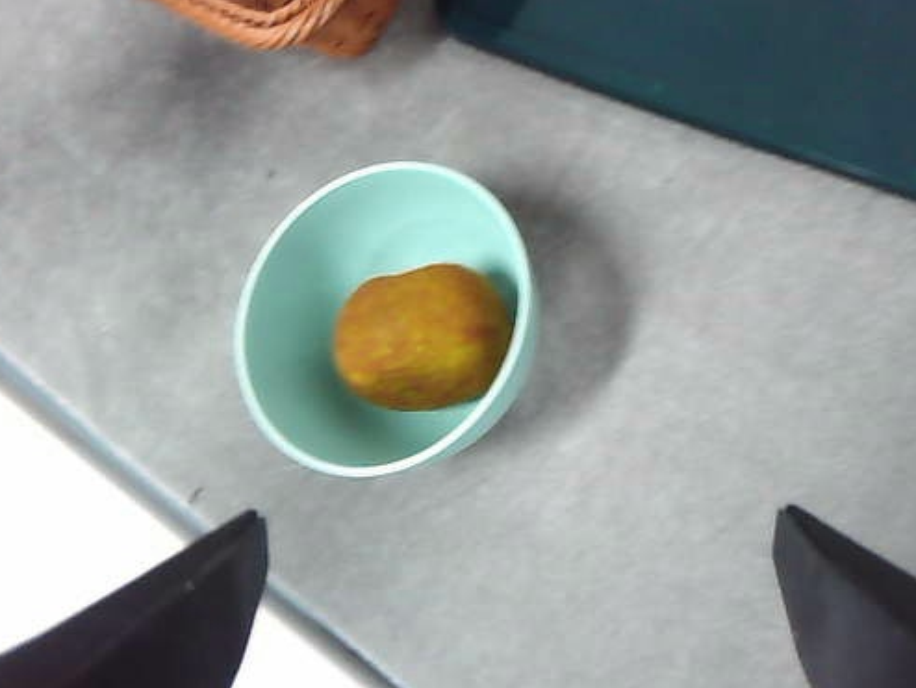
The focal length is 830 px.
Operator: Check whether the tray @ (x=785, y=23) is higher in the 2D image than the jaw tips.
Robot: yes
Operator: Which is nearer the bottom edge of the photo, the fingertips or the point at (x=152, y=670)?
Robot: the point at (x=152, y=670)
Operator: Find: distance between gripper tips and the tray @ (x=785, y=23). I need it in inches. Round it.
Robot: 11 inches
